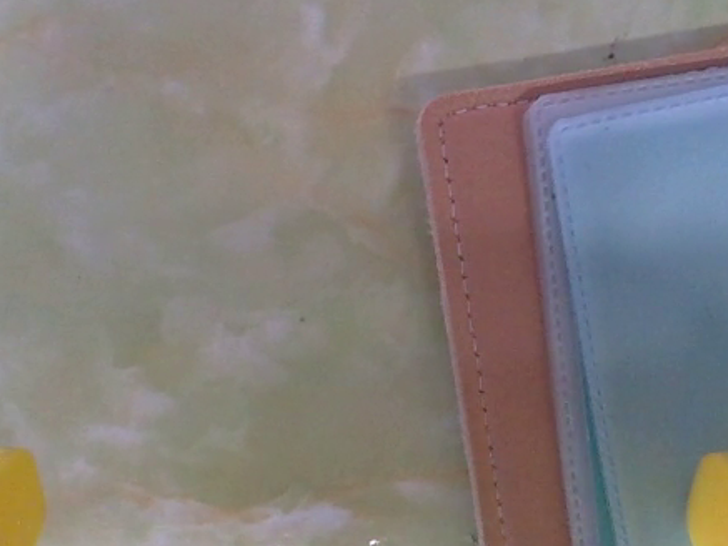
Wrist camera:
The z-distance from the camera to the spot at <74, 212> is 0.11 meters.
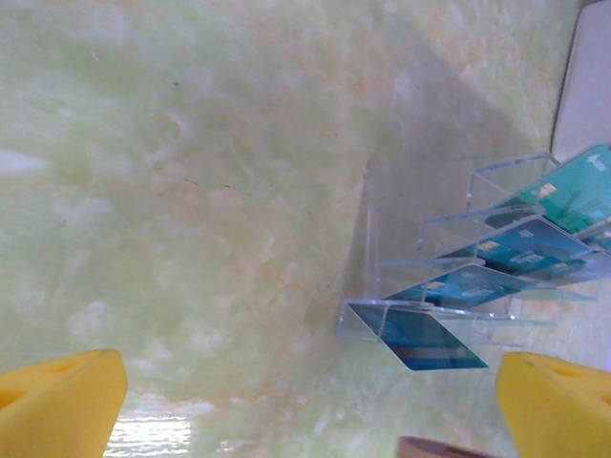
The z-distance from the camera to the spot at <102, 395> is 0.08 meters.
